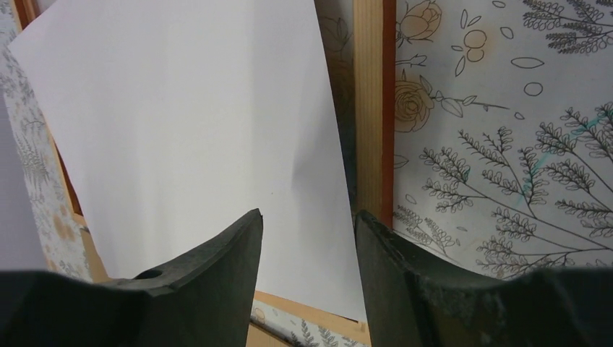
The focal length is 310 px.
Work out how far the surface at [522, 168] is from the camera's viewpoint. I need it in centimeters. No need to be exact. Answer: 14 centimeters from the camera.
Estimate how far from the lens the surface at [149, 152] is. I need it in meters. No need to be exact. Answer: 0.30 meters, roughly.
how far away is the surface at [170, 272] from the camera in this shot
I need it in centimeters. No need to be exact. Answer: That's 8 centimeters.
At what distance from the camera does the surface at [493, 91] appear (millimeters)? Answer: 137 millimeters from the camera.
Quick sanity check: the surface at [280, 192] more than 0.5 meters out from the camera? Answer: No.
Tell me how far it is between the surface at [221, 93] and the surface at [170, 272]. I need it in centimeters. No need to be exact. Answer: Best guess: 18 centimeters.
